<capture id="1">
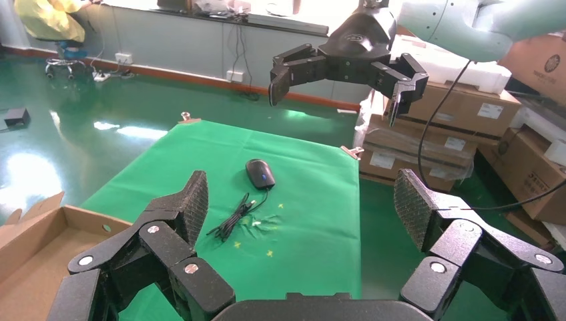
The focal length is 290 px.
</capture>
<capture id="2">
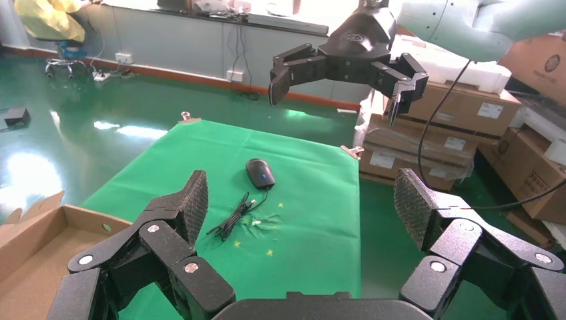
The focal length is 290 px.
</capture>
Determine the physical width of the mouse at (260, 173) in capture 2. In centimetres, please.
Somewhere near 5.7 centimetres.

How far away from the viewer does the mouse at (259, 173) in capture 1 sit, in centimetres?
About 69.5 centimetres.

